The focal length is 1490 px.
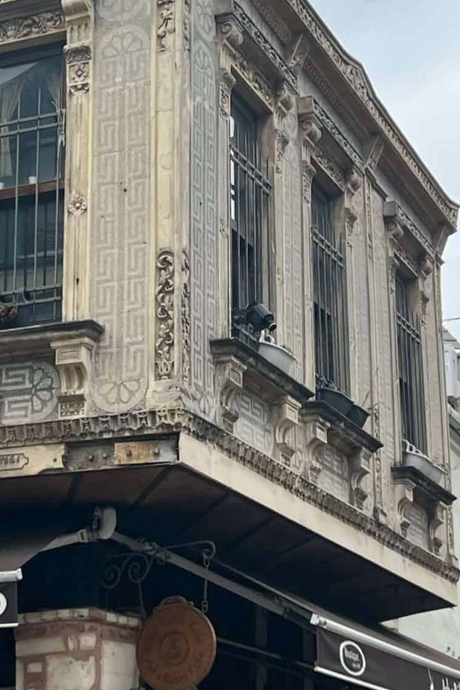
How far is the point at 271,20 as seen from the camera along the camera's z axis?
13245mm

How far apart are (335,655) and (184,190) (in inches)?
139

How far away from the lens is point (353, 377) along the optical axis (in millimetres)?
14280

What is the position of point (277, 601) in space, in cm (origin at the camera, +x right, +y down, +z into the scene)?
(36, 192, 1117)

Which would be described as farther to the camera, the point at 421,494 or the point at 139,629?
the point at 421,494

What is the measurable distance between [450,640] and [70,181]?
11249 mm

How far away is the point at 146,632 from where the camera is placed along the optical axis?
10.4m

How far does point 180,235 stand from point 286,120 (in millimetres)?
3159

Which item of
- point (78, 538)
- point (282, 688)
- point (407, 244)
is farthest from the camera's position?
point (407, 244)

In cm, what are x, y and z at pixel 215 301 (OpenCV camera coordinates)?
(-11, -33, 1127)

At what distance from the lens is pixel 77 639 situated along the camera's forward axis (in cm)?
1023

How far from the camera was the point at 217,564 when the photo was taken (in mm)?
11368

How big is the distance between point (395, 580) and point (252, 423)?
3702 millimetres

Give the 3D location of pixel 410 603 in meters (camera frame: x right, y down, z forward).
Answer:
(1.90, 2.71, 15.70)

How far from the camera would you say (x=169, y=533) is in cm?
1143

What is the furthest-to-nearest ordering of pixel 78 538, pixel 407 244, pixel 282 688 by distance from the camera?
pixel 407 244 > pixel 282 688 > pixel 78 538

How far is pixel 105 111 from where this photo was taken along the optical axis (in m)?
11.2

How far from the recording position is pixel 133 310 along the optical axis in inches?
417

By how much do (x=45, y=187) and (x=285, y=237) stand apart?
2.46 m

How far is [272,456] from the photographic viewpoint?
38.9ft

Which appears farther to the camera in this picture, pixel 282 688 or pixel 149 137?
pixel 282 688

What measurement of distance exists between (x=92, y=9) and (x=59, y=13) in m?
0.33

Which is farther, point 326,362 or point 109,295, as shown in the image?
point 326,362
